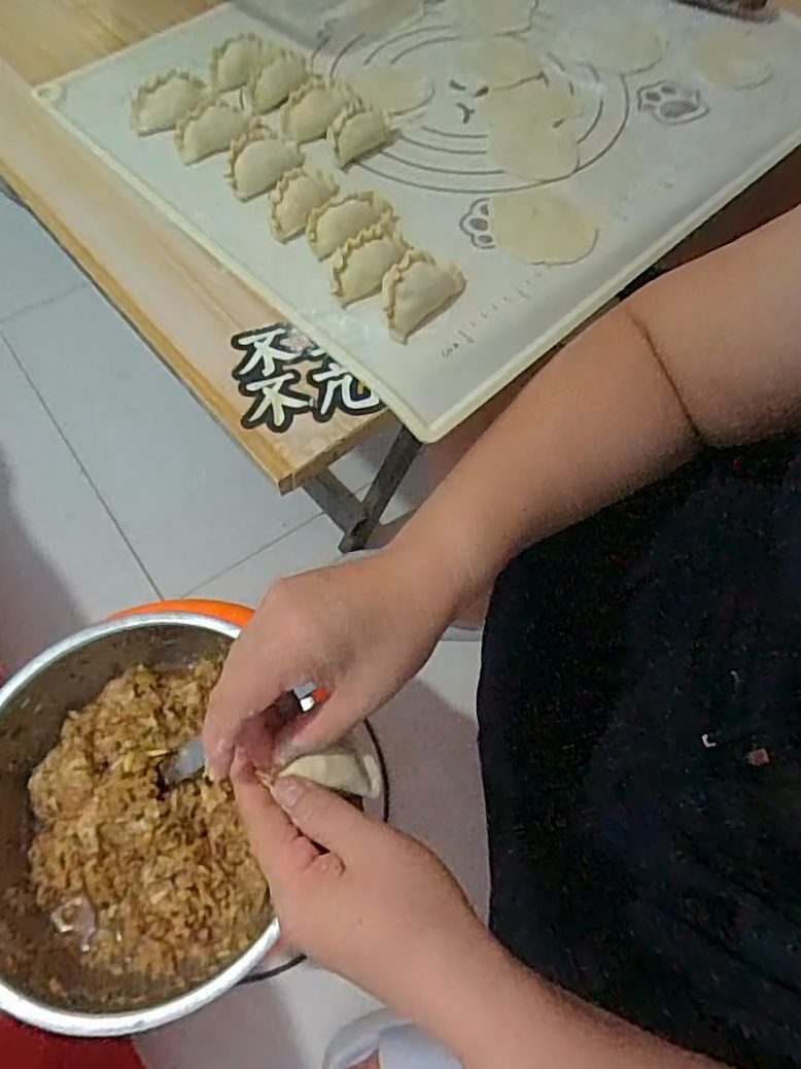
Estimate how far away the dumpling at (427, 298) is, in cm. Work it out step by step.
Edge pixels: (455, 266), (391, 336)
Actual size ≈ 5.3 cm
Apparent size = √((455 - 391)² + (336 - 266)²) = 95 px
Focal length ≈ 640 px
Distance = focal length · actual size / apparent size = 640 · 5.3 / 95 = 35.7 cm
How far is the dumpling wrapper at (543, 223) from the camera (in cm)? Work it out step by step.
Edge pixels: (489, 227), (597, 227)
Actual size ≈ 6.7 cm
Apparent size = 597 - 489 = 108 px
Distance = focal length · actual size / apparent size = 640 · 6.7 / 108 = 39.7 cm
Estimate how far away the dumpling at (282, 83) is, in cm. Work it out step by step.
Edge pixels: (252, 110), (305, 58)
Actual size ≈ 5.1 cm
Apparent size = √((305 - 252)² + (110 - 58)²) = 74 px
Distance = focal length · actual size / apparent size = 640 · 5.1 / 74 = 44.1 cm
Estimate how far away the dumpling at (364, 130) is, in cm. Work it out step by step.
Edge pixels: (332, 146), (389, 116)
Actual size ≈ 4.3 cm
Apparent size = √((389 - 332)² + (146 - 116)²) = 64 px
Distance = focal length · actual size / apparent size = 640 · 4.3 / 64 = 43.0 cm
